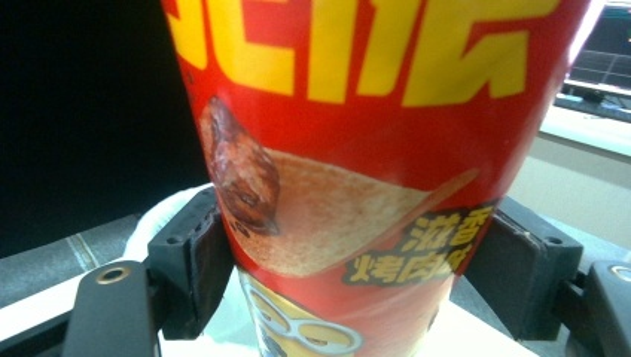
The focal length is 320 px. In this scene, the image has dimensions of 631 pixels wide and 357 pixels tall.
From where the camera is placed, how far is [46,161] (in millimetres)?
1037

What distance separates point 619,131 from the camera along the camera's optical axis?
125.9 centimetres

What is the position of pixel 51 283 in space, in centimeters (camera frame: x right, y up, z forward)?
(-90.2, -36.1, 109.9)

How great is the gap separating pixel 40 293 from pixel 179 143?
88.6cm

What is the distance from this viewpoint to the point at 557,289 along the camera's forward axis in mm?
68

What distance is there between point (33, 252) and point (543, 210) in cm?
206.5

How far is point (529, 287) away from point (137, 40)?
1.214 meters

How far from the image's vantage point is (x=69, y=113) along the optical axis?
1005 millimetres

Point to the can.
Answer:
(350, 149)

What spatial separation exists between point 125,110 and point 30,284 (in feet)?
2.186

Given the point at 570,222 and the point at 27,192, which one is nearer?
the point at 27,192

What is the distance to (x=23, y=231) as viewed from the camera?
1.102 m

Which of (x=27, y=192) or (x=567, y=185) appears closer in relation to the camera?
(x=27, y=192)

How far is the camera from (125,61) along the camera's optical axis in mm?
1026

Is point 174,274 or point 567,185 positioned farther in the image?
point 567,185

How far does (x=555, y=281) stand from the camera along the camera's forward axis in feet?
0.222

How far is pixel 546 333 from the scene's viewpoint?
0.235 feet

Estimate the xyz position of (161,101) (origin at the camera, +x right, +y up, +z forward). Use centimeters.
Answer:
(-55.2, 27.5, 116.0)
